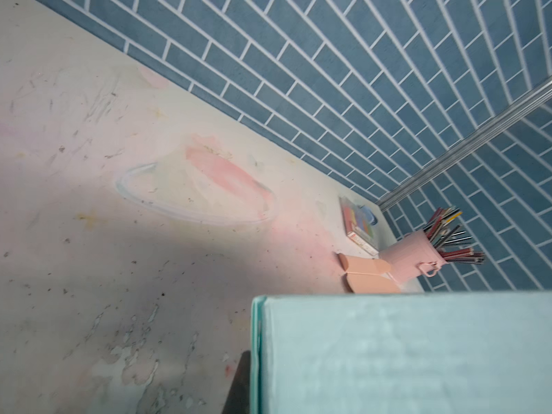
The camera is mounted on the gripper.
Which one is more distant from the lens: point 312,142 or point 120,346? point 312,142
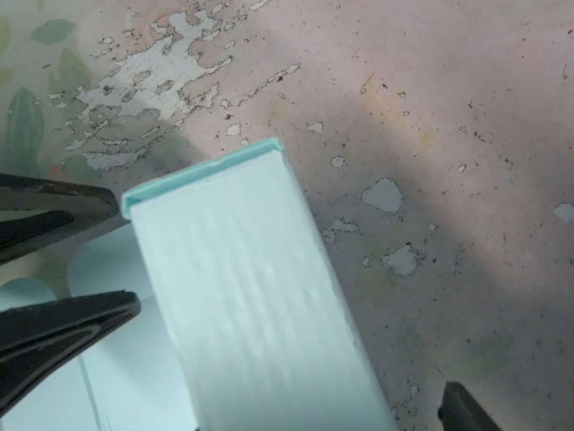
Which one is more distant from the lens: point 565,348 or point 287,272? point 565,348
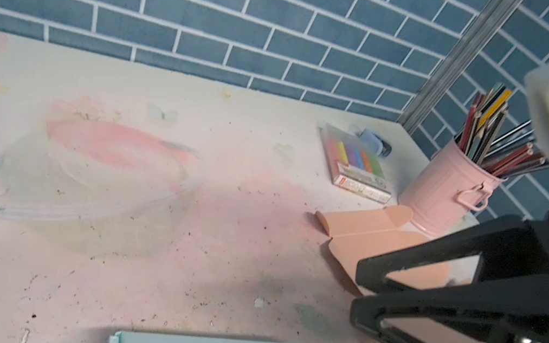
Which one is more distant from the lens: point 162,52 or point 179,324? point 162,52
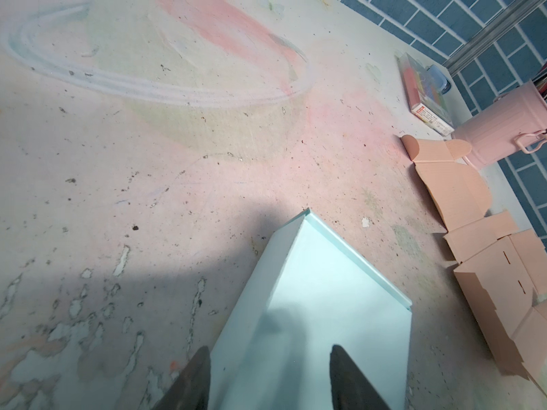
Which one is more distant from the lens: point 318,232 or point 468,15? point 468,15
